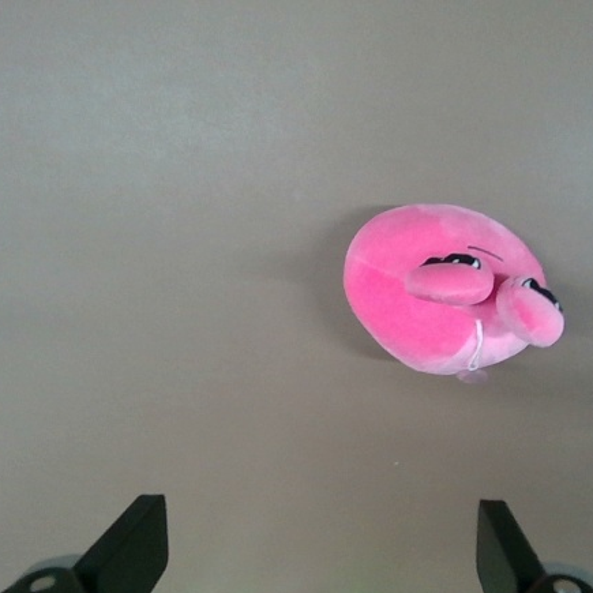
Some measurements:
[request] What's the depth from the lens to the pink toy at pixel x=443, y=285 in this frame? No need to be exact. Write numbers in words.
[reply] thirty-six centimetres
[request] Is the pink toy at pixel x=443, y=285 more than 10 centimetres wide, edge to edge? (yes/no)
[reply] yes
